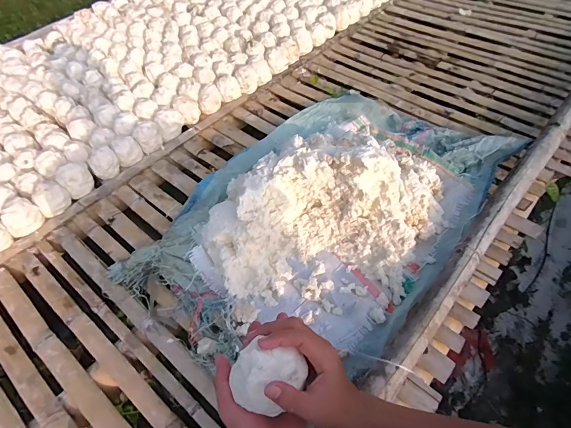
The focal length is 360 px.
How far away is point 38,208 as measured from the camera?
0.994 meters

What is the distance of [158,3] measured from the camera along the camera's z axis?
1663mm

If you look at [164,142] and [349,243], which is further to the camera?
[164,142]

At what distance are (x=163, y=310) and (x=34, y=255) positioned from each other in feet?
1.345

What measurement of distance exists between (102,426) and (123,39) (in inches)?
53.82

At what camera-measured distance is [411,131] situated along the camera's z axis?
1.071m

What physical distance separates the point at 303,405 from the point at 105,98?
1223 millimetres

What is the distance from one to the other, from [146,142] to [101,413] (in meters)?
0.754

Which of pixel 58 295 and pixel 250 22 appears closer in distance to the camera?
pixel 58 295

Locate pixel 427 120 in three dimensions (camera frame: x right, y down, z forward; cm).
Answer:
(46.6, -30.5, 115.6)

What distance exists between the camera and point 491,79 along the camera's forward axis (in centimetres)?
122.3

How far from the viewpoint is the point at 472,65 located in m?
1.278

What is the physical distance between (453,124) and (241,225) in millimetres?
760

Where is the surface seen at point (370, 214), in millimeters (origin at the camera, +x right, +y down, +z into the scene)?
(201, 3, 832)

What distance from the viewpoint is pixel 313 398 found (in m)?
0.360

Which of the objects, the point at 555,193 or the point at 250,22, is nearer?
the point at 555,193

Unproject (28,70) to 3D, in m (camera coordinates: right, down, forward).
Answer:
(-0.912, -0.508, 1.380)

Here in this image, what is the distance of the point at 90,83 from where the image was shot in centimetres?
131.9

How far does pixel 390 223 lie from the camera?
2.638ft

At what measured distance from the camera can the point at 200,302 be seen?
2.644 feet

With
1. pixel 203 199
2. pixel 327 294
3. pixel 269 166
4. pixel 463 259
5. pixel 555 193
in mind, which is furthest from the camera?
pixel 555 193

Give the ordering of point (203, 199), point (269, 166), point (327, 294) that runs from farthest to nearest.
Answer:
1. point (203, 199)
2. point (269, 166)
3. point (327, 294)

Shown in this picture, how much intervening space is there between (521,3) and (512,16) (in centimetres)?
13.1
